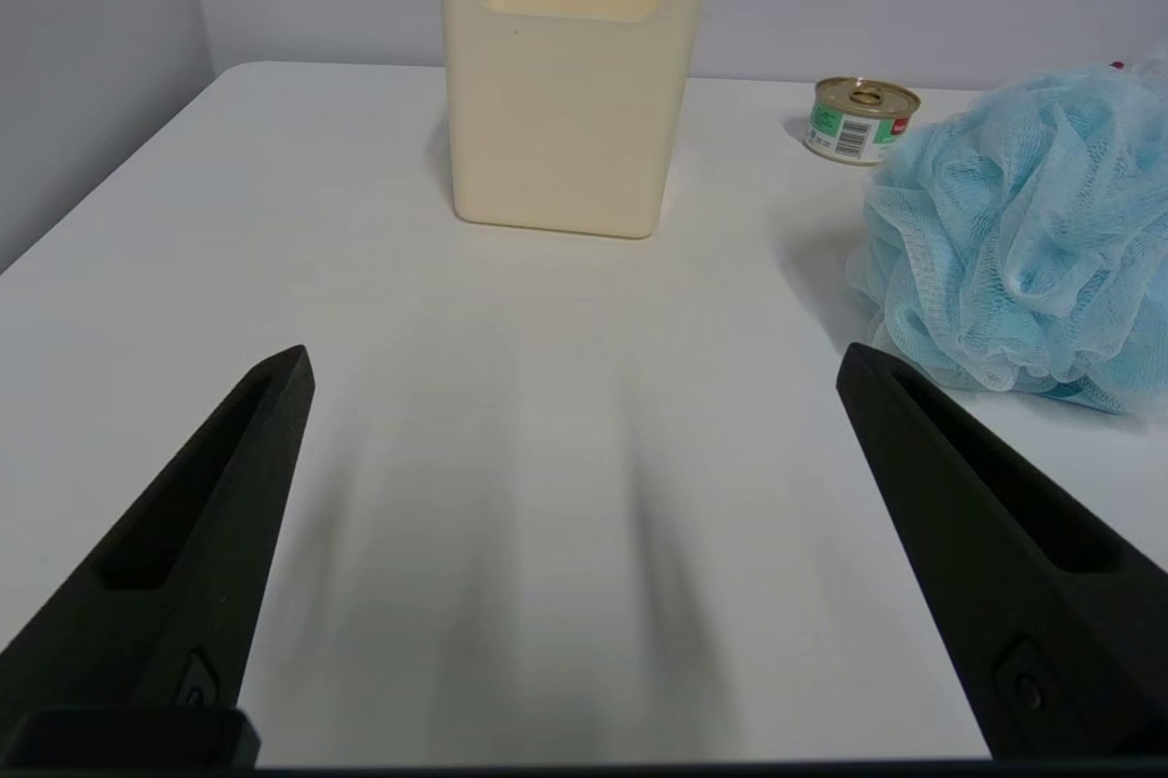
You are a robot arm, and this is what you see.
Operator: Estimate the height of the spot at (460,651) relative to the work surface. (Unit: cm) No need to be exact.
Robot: 0 cm
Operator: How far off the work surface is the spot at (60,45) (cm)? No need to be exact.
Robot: 6 cm
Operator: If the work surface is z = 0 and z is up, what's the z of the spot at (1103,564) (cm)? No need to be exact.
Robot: 12 cm
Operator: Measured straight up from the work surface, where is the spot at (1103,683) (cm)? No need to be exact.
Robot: 12 cm
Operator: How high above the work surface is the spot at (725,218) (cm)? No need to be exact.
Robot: 0 cm
